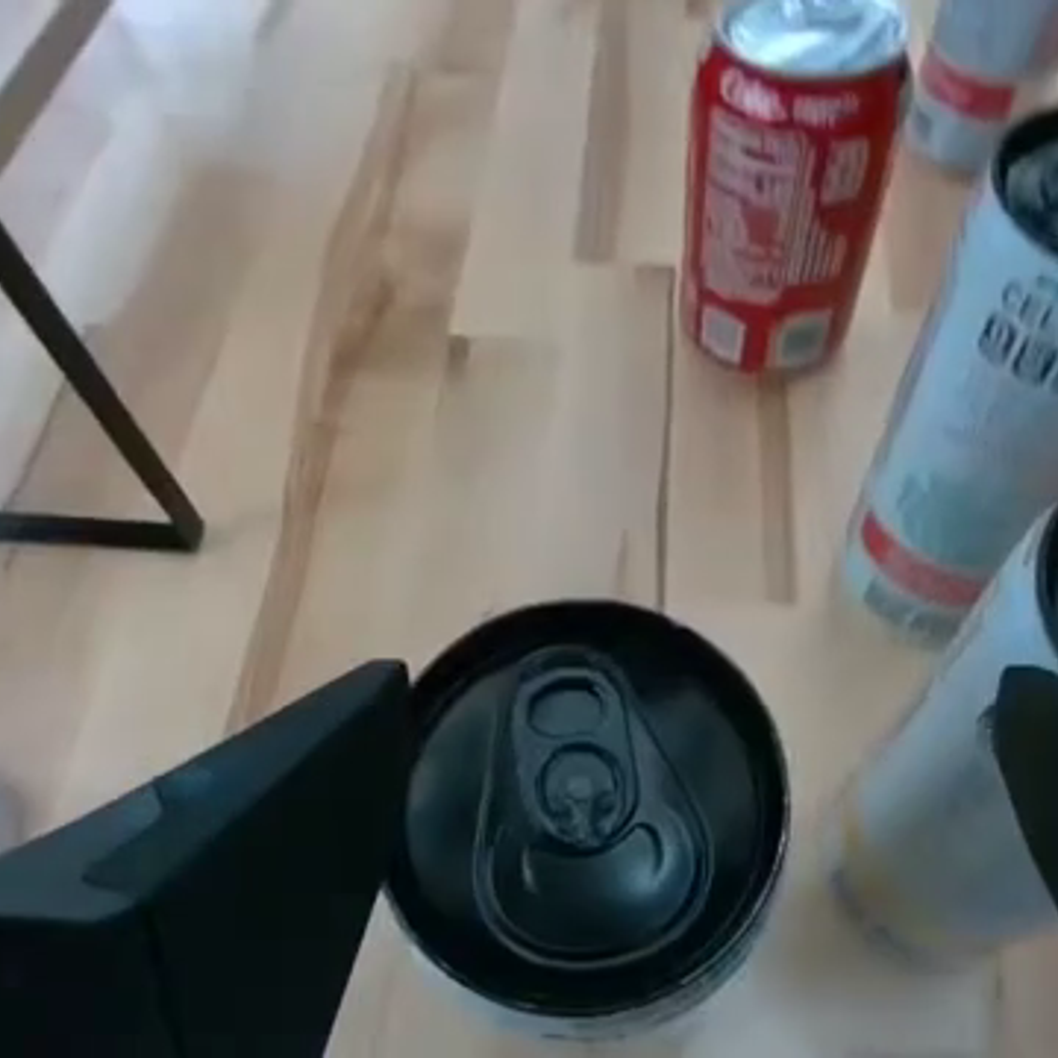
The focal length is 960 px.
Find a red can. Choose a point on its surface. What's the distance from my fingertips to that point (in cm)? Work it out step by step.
Where the fingertips would meet: pixel (708, 704), depth ≈ 11.0 cm
Red can: pixel (789, 177), depth ≈ 28.2 cm
Forward = object depth − fingertip depth = 28.2 − 11.0 = 17.2 cm
Right of the fingertips ≈ 4.0 cm
Down from the fingertips ≈ -12.6 cm
Straight-line distance = √(forward² + right² + down²) = √(17.2² + 4.0² + (-12.6)²) = 21.7 cm
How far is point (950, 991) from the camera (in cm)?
25.1
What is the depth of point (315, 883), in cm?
8.0
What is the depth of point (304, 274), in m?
0.391
